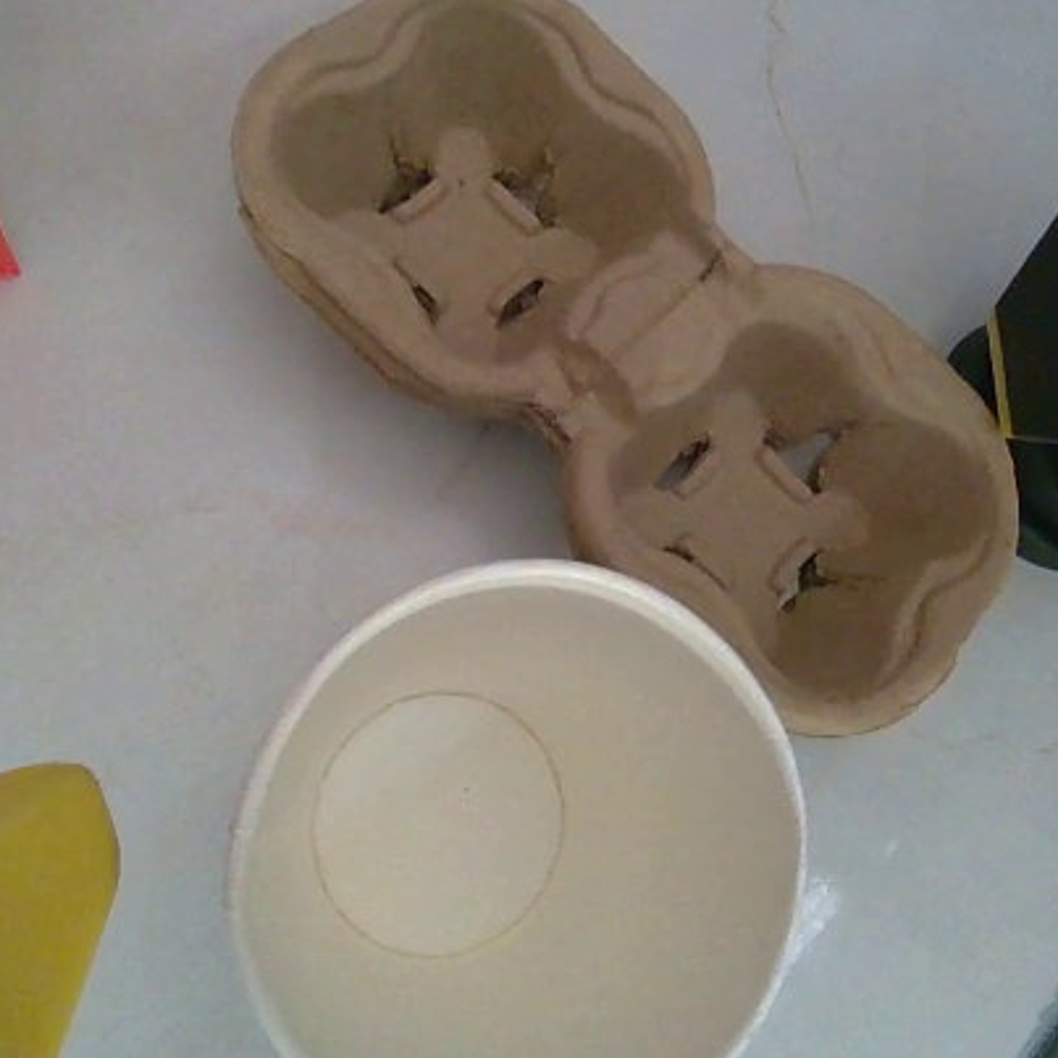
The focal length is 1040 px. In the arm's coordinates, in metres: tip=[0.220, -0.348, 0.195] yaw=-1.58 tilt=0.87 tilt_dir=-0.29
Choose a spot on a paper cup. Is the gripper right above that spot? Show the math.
Paper cup: at (521, 830)
Where the gripper would land: (397, 828)
Offset right in the picture ≈ 0.031 m
Offset up in the picture ≈ -0.001 m
Picture right, in the arm's axes = (cos(yaw), sin(yaw)) = (cos(-1.58), sin(-1.58)) = (-0.009, -1.000)
Picture up, in the arm's axes = (-sin(yaw), cos(yaw)) = (1.000, -0.009)
Move = offset right × picture right + offset up × picture up = 0.031 × (-0.009, -1.000) + (-0.001) × (1.000, -0.009) = (-0.001, -0.031) m
Target = tip + move = (0.220, -0.348) + (-0.001, -0.031) = (0.219, -0.379) m
Length of the move = √((-0.001)² + (-0.031)²) = 0.031 m
Lined up (within 0.02 m)? 0.031 ≥ 0.02, so no
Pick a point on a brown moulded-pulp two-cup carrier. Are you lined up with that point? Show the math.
Brown moulded-pulp two-cup carrier: at (468, 179)
Where the gripper would land: (397, 828)
Offset right in the picture ≈ 0.006 m
Offset up in the picture ≈ 0.173 m
Picture right, in the arm's axes = (cos(yaw), sin(yaw)) = (cos(-1.58), sin(-1.58)) = (-0.009, -1.000)
Picture up, in the arm's axes = (-sin(yaw), cos(yaw)) = (1.000, -0.009)
Move = offset right × picture right + offset up × picture up = 0.006 × (-0.009, -1.000) + 0.173 × (1.000, -0.009) = (0.173, -0.008) m
Target = tip + move = (0.220, -0.348) + (0.173, -0.008) = (0.393, -0.356) m
Length of the move = √(0.173² + (-0.008)²) = 0.173 m
Lined up (within 0.02 m)? 0.173 ≥ 0.02, so no
